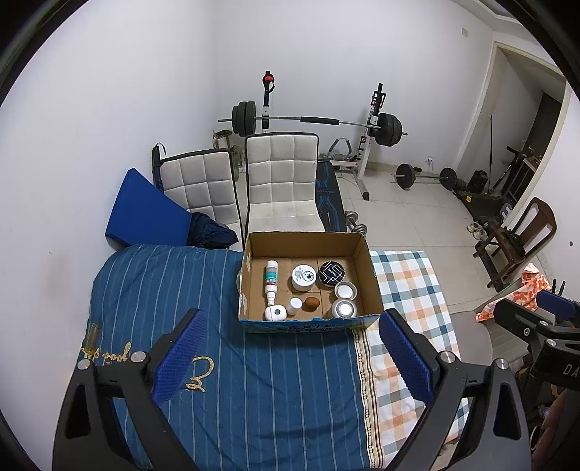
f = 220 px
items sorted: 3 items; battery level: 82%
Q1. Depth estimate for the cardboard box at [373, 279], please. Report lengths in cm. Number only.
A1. 54.5

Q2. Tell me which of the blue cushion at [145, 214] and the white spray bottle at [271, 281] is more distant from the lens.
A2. blue cushion

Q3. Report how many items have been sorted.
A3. 3 items have been sorted.

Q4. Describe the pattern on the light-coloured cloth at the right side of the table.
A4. Checked, in blue, orange and white

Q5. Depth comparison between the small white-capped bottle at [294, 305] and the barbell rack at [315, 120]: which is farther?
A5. barbell rack

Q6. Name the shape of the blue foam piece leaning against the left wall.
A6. A wedge

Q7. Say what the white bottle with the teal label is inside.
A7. An open cardboard box

